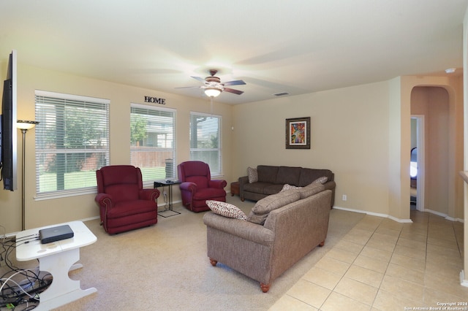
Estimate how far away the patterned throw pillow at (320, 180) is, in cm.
417.4
